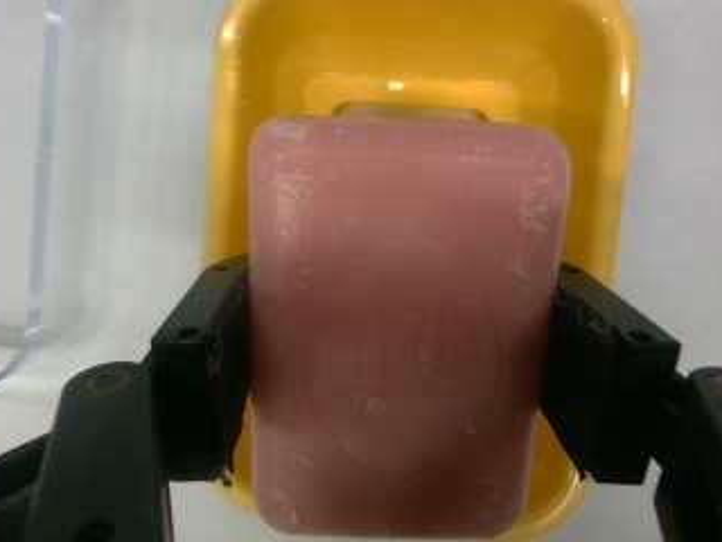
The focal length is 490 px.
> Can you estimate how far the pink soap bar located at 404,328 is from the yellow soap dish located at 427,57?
roughly 8.0 centimeters
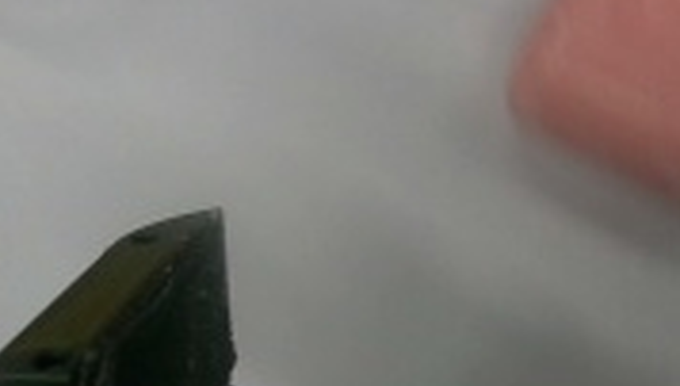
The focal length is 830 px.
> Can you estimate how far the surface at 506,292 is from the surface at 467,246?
roughly 1.2 centimeters
